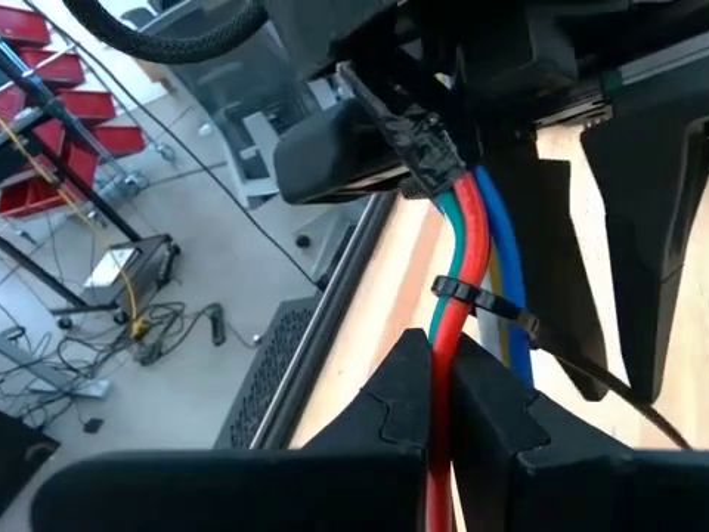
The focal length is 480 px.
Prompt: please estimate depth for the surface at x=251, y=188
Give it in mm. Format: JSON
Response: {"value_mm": 1750}

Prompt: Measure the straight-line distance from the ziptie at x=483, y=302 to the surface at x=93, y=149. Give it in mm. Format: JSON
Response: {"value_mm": 3827}

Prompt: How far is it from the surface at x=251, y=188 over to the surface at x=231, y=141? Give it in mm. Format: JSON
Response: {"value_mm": 173}

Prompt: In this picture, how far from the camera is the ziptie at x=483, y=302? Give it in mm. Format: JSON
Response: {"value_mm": 95}

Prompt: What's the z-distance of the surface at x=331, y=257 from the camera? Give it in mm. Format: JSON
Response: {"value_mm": 2023}

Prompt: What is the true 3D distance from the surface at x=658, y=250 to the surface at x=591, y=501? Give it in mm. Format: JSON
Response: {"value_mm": 81}

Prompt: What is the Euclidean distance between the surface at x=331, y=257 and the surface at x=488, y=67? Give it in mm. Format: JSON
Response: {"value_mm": 1925}

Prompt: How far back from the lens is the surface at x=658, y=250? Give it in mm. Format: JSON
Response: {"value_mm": 102}

